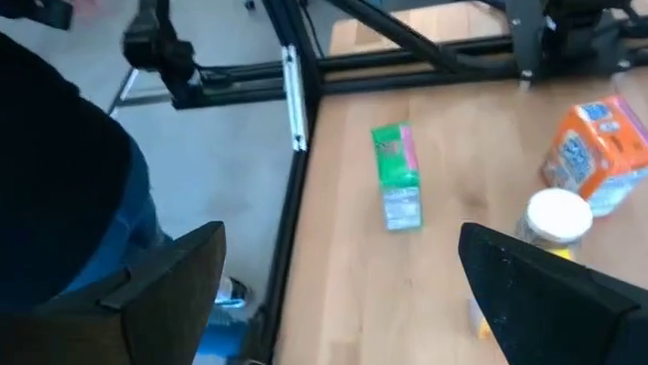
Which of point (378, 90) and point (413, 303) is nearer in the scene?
point (413, 303)

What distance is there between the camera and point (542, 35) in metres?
0.490

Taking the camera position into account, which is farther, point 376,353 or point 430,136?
point 430,136

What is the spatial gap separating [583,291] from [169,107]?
227.9cm

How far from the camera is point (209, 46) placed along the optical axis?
2252 millimetres

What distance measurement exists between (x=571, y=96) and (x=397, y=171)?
0.306 metres

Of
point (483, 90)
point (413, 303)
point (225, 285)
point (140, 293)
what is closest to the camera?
point (140, 293)

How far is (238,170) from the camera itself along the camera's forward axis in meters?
1.683

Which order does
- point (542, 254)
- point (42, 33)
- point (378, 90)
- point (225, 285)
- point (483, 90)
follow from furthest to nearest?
point (42, 33)
point (225, 285)
point (378, 90)
point (483, 90)
point (542, 254)

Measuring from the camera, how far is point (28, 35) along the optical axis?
10.256 ft

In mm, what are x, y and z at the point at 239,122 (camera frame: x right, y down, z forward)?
(-441, -311, 1848)

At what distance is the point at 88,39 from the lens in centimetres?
277.2

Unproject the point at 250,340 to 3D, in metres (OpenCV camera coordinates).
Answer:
(-0.080, 0.170, 0.385)

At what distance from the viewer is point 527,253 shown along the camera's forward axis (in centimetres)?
8.4

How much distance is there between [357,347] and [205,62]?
2.149m

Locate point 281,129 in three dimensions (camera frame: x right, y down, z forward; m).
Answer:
(-0.209, -0.260, 1.743)

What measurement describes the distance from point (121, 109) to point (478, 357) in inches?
94.88

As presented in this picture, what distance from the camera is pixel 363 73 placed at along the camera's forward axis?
590 millimetres

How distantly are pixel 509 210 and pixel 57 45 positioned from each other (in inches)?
143.67

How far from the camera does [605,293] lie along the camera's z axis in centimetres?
6.5

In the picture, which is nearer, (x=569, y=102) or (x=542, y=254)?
(x=542, y=254)

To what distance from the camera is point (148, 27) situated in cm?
53.3

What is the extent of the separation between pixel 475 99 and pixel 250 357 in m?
0.444
